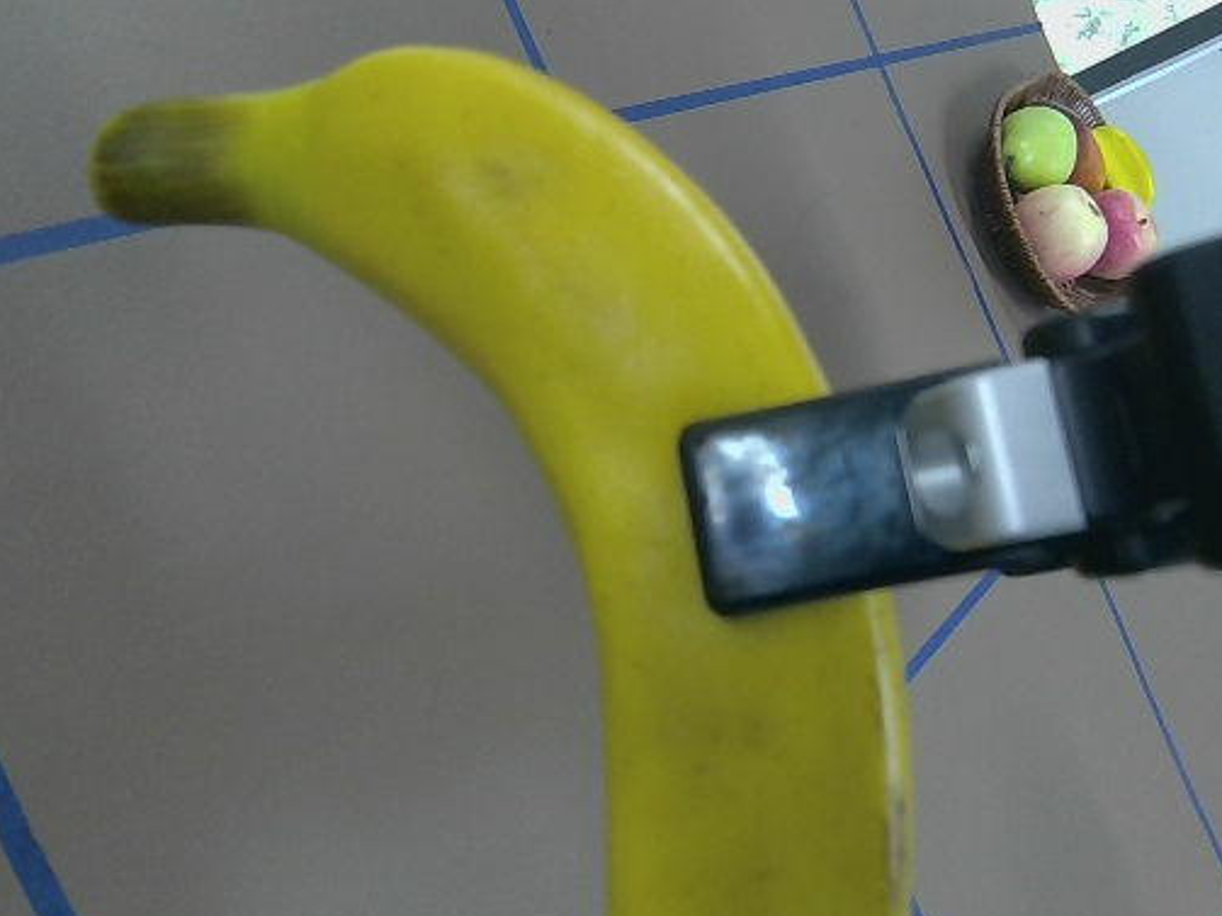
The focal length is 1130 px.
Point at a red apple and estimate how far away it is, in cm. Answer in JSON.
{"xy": [1133, 229], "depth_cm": 102.0}
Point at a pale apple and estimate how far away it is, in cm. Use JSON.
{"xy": [1065, 224], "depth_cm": 95.2}
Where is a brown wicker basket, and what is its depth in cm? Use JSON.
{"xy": [1053, 88], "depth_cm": 108.0}
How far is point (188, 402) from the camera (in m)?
0.443
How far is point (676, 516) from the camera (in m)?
0.135
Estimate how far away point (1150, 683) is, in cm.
98.7
